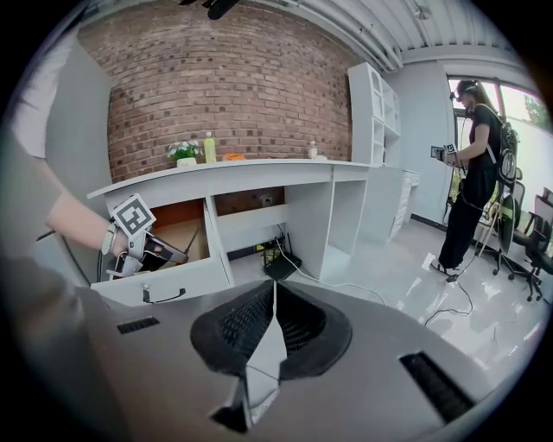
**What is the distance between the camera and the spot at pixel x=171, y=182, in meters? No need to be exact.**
0.29 m.

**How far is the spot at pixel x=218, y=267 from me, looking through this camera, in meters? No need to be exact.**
0.23 m.

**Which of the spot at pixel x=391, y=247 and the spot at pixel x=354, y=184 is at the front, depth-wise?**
The spot at pixel x=354, y=184.

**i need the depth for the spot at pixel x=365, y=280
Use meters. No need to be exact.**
0.77 m.

